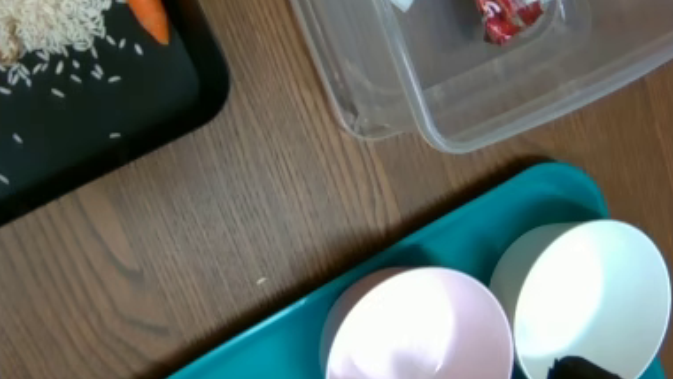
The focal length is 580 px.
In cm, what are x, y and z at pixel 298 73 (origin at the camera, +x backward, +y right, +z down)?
(-34.1, -2.3, -6.9)

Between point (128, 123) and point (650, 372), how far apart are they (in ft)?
1.371

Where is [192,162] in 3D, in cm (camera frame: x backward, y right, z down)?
(-32.4, -8.3, -1.6)

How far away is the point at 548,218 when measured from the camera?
414 mm

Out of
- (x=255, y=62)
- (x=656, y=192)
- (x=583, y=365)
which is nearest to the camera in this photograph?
(x=583, y=365)

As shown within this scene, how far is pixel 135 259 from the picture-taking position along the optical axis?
32.1 centimetres

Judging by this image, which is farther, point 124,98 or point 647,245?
point 647,245

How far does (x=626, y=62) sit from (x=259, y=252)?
0.730 ft

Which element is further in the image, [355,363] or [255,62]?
[355,363]

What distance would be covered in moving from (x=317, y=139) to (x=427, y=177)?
80 mm

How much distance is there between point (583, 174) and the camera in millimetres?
408

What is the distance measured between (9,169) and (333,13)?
20.3 centimetres

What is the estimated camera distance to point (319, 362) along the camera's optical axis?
14.47 inches

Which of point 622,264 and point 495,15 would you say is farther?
point 622,264

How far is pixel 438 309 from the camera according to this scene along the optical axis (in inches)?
14.85

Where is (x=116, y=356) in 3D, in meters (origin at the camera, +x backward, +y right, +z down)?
(-0.324, -0.128, 0.097)

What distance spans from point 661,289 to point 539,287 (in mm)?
76

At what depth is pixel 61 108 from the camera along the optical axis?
292mm

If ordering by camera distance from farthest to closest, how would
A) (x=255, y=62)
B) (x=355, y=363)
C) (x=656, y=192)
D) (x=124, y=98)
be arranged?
(x=656, y=192) → (x=355, y=363) → (x=255, y=62) → (x=124, y=98)

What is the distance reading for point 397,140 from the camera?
1.218 feet

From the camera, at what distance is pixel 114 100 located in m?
0.302

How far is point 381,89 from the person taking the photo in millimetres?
355

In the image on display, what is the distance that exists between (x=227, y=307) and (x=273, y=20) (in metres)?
0.173
